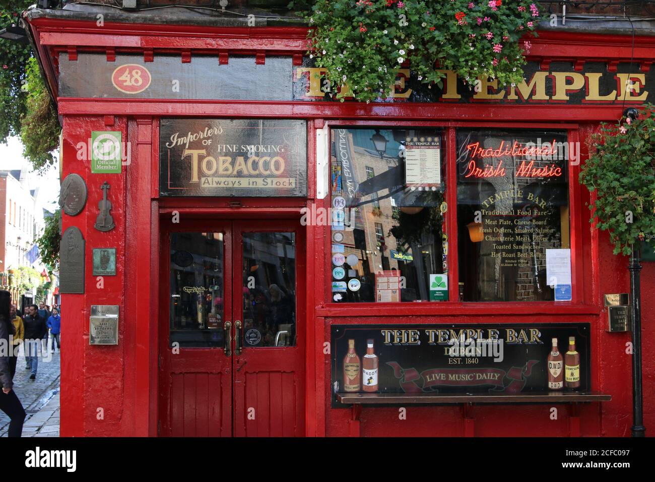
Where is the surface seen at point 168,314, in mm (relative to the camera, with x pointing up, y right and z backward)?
(-810, -1755, -7098)

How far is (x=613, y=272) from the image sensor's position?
7066 millimetres

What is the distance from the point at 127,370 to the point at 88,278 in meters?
1.03

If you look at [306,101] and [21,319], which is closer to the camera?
[306,101]

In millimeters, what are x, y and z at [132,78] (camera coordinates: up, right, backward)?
(1691, -2033, -6711)

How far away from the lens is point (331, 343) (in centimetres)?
673

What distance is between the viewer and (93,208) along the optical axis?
6.65 meters

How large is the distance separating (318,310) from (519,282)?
7.44ft

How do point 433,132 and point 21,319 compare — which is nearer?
point 433,132

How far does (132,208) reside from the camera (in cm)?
673

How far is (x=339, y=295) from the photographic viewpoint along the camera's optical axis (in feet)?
22.5

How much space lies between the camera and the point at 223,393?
704cm

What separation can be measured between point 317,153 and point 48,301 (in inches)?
2529

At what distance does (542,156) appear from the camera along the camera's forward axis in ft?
23.7

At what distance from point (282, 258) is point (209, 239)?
0.85 m

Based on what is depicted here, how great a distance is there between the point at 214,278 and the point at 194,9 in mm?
2902

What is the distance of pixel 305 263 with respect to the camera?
23.7ft

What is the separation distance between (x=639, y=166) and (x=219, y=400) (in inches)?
198

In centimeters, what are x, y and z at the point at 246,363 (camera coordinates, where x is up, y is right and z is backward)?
(-134, -89, -706)

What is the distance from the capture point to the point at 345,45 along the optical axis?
6.27 meters
